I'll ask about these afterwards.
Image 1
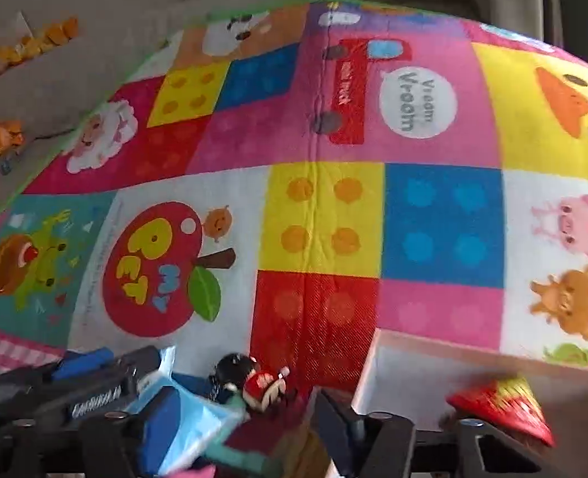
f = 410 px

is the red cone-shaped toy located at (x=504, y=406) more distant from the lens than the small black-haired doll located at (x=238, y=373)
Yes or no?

no

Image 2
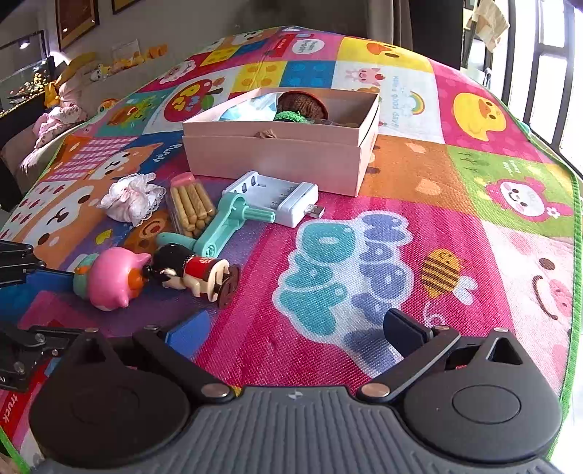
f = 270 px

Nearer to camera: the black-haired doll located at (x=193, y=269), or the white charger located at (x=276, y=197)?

black-haired doll

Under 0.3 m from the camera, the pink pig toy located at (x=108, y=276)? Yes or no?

yes

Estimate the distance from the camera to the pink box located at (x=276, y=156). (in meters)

0.251

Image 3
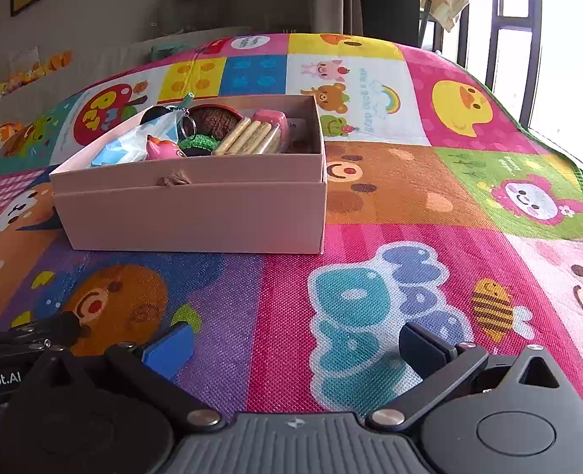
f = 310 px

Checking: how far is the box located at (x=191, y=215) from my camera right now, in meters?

0.189

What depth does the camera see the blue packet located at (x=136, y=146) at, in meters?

0.223

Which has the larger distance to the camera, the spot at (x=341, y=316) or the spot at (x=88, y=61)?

spot at (x=88, y=61)

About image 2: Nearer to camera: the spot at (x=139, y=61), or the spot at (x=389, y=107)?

spot at (x=389, y=107)

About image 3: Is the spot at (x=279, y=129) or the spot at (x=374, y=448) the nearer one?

spot at (x=374, y=448)

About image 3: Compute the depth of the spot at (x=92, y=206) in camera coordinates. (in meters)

0.186

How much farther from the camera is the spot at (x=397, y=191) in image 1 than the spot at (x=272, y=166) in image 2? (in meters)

0.065

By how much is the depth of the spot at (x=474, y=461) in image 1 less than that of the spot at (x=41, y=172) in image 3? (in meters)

0.313

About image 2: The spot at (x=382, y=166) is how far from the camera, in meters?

0.303

